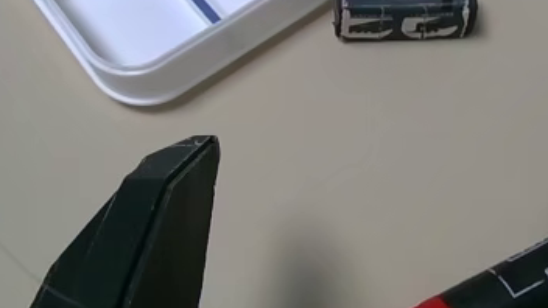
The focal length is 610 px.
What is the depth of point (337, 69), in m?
0.185
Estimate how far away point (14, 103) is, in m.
0.179
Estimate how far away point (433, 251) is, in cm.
15.6
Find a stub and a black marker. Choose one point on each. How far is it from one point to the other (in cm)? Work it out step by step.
Stub: at (393, 5), depth ≈ 18.0 cm
Black marker: at (503, 305), depth ≈ 13.9 cm
Difference across the image ≈ 7.9 cm
Depth difference = 18.0 - 13.9 = 4.1 cm
Distance = sqrt(difference across the image^2 + depth difference^2) = sqrt(7.9^2 + 4.1^2) = 8.9 cm
